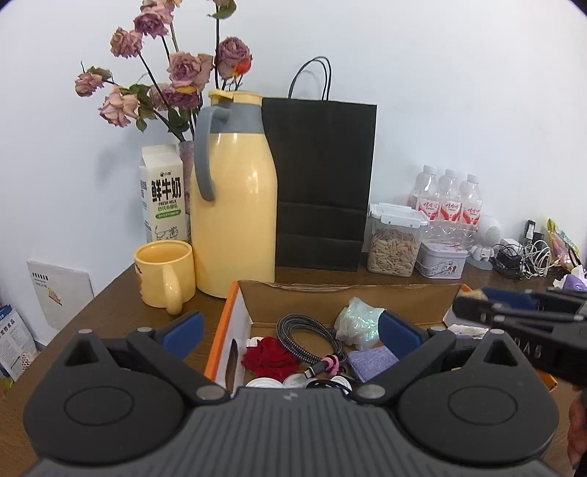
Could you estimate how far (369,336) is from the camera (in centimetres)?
29.6

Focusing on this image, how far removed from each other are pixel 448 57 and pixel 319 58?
0.332 m

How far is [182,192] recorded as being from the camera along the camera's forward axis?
48.1cm

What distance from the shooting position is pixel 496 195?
58.5 cm

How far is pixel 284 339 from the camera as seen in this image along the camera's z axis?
0.923ft

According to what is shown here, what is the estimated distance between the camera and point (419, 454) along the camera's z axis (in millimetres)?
37

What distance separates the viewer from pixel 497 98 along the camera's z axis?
1.615ft

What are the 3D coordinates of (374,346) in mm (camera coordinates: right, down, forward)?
(100, 122, 303)

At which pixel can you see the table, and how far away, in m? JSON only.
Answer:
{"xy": [110, 312], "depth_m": 0.347}

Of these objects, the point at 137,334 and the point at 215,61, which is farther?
the point at 215,61

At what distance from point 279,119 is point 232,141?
16.1 centimetres

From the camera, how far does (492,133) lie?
529mm

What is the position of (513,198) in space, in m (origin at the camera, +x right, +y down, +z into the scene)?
(0.634, -0.133, 0.582)

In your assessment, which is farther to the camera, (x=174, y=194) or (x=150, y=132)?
(x=150, y=132)

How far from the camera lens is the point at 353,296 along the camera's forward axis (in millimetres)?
350

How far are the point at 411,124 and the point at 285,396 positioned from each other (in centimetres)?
64.7

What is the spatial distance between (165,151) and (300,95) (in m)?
0.310

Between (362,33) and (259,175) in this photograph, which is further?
(362,33)
